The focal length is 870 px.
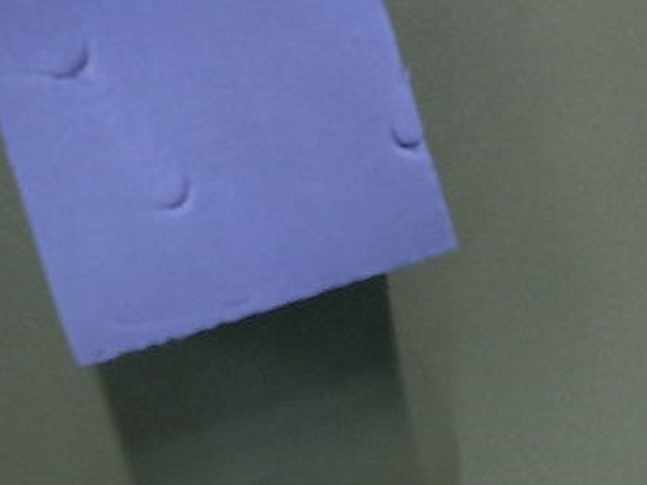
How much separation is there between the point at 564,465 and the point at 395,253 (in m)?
0.097

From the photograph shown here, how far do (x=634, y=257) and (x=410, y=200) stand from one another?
0.303ft

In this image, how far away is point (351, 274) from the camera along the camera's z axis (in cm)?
13.1

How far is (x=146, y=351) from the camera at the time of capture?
0.188m

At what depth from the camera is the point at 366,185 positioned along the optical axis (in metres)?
0.131

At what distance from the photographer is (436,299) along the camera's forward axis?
0.197 m

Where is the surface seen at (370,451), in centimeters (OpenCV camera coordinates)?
(1.1, 4.7, 19.6)

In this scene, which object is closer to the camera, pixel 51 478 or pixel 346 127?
pixel 346 127

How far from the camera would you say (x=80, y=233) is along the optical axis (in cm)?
12.6

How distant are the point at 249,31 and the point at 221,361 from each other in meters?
0.085

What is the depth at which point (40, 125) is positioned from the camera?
0.125 meters

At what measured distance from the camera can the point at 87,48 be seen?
126mm

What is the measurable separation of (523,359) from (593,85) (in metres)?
0.064

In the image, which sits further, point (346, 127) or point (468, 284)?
point (468, 284)

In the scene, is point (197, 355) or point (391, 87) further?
point (197, 355)

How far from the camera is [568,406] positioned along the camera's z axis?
0.664ft

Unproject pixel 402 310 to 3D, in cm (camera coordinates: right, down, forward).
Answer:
(1.8, 1.5, 19.6)

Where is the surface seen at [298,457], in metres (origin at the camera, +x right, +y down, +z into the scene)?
(-0.006, 0.048, 0.194)

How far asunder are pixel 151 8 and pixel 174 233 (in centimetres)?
3.3

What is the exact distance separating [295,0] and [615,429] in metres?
0.131

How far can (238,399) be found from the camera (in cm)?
19.2
